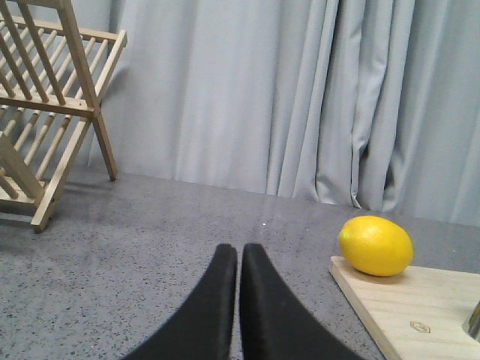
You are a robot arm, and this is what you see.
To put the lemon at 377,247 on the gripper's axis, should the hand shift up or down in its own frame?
down
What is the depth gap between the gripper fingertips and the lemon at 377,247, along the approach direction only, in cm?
23.6
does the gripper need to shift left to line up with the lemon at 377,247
nope
